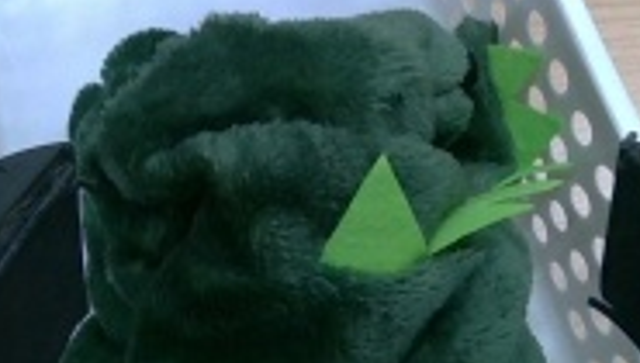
Question: Of the surface at (126,233) and the surface at (347,236), is the latter farther from the camera?
Answer: no

Question: Estimate depth: the plush toy at (292,302). [centimetres] Just the number.
Answer: 12.6

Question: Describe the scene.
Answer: A dark green, fuzzy plush item with bright green pointed felt pieces fills most of the view. It sits in front of a white surface with round holes along the right side. Black parts, likely the gripper's, show at the left and right edges.

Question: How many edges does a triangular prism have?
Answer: A triangular prism has nine edges.

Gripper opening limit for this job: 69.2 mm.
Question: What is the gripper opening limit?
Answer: The gripper opening limit is 69.2 mm.

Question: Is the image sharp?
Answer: No, it's soft and slightly blurry.

Question: Work out how far the plush toy at (292,302) is from the surface at (458,261). [centimetres] Just the number.
Answer: 3.1

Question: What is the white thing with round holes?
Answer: A perforated plastic basket

